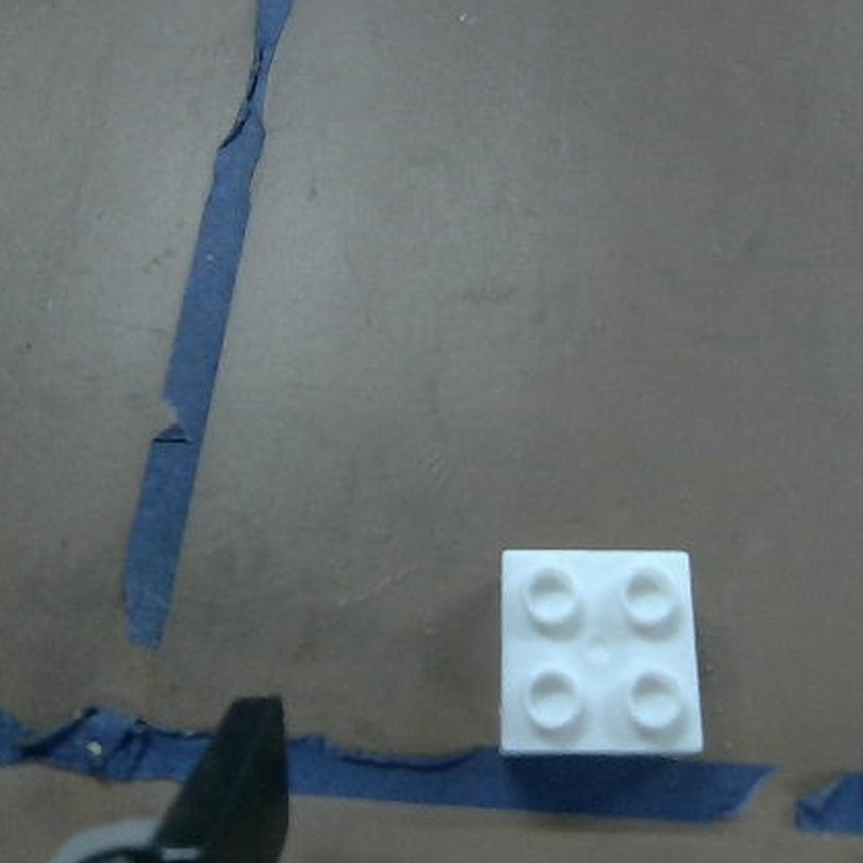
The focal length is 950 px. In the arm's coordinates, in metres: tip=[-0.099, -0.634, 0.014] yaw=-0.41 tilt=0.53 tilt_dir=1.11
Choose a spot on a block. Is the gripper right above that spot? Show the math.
Block: pixel (600, 651)
Spot straight below the gripper: (573, 724)
Offset right in the picture: about 0.004 m
Offset up in the picture: about 0.009 m
Picture right, in the arm's axes = (cos(yaw), sin(yaw)) = (cos(-0.41), sin(-0.41)) = (0.917, -0.399)
Picture up, in the arm's axes = (-sin(yaw), cos(yaw)) = (0.399, 0.917)
Move = offset right * picture right + offset up * picture up = 0.004 * (0.917, -0.399) + 0.009 * (0.399, 0.917) = (0.007, 0.007) m
Target = tip + move = (-0.099, -0.634) + (0.007, 0.007) = (-0.092, -0.627) m
Distance to move = sqrt(0.007^2 + 0.007^2) = 0.010 m
Lined up (within 0.02 m)? 0.010 < 0.02, so yes
